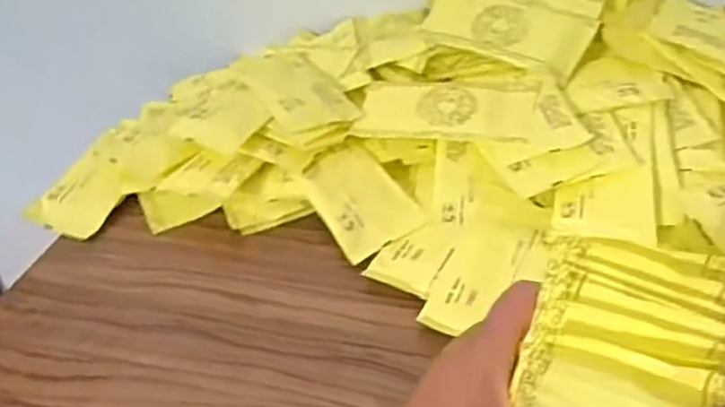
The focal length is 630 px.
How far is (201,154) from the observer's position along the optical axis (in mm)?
645

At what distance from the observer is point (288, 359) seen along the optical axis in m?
0.489

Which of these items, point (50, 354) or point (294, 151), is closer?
point (50, 354)

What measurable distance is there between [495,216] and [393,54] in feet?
0.807

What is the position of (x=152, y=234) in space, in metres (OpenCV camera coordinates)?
(-0.206, 0.030, 0.620)

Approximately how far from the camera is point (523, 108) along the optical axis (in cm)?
61.1

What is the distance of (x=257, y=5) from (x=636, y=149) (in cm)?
75.7

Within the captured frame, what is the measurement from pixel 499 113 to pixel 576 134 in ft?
0.247

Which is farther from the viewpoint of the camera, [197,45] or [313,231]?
[197,45]

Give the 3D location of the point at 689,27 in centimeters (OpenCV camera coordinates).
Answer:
(33.3, -18.0, 64.6)

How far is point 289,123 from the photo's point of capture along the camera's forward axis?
645 millimetres

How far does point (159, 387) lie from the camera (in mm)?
471

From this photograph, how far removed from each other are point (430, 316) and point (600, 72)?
32.2cm

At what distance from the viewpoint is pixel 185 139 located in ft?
2.073

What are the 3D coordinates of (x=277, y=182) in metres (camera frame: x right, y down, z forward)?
(-0.082, -0.020, 0.614)

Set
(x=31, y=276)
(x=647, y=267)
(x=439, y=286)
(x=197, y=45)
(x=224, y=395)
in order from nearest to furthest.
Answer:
(x=647, y=267)
(x=224, y=395)
(x=439, y=286)
(x=31, y=276)
(x=197, y=45)

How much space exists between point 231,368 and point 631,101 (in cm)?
43.8

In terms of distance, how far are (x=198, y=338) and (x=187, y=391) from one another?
4.9cm

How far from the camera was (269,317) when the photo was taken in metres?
0.522

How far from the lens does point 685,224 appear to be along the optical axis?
1.725 feet

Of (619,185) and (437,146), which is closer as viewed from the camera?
(619,185)

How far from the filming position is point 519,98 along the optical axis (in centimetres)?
62.1

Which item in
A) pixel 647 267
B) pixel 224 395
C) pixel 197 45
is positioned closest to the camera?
pixel 647 267
